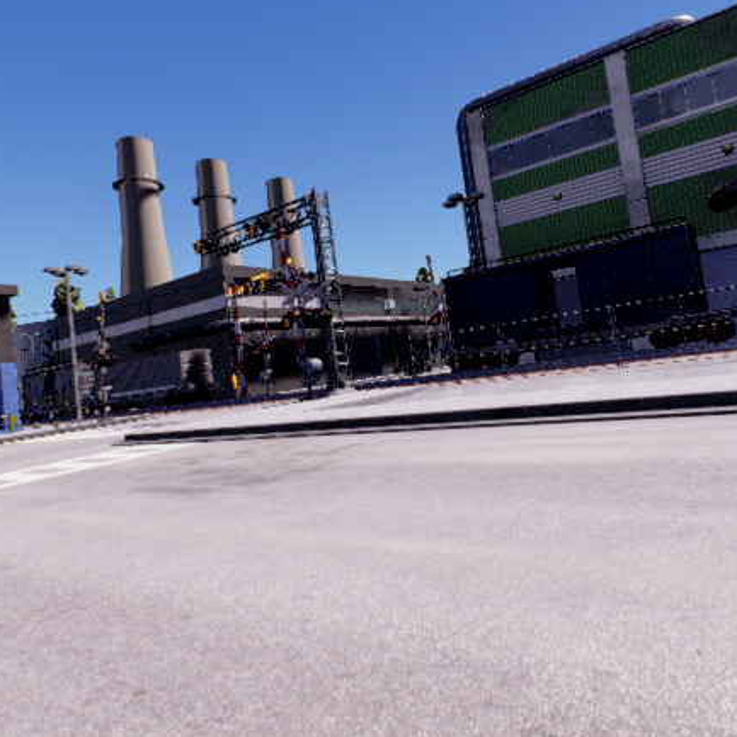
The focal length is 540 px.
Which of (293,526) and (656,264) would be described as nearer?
(293,526)

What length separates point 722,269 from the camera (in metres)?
23.3

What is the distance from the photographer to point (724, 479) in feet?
13.8

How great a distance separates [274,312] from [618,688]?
4848 cm

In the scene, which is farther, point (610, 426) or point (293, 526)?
point (610, 426)

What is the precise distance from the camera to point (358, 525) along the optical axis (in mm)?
4652

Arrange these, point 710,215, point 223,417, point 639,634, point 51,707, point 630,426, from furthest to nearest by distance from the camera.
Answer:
1. point 710,215
2. point 223,417
3. point 630,426
4. point 51,707
5. point 639,634

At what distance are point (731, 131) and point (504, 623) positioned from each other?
2786cm

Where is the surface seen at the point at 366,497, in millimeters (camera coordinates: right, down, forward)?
(11, 1260, 5567)

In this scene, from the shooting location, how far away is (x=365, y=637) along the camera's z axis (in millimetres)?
2732

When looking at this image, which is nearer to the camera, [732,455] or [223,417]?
[732,455]

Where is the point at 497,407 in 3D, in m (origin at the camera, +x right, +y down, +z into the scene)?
(2.33, 0.67, 9.60)

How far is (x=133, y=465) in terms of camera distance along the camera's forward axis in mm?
11424

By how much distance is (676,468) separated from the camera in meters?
4.75

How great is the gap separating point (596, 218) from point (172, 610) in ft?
91.1

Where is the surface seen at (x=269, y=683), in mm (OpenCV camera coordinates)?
(-401, 1320, 2493)

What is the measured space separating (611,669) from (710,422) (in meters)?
5.69

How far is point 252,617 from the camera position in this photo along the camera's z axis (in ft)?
10.5

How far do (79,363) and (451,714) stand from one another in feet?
179

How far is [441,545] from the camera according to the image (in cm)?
382

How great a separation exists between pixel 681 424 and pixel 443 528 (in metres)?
4.42

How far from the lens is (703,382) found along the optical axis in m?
8.93

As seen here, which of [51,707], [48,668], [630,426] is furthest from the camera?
[630,426]
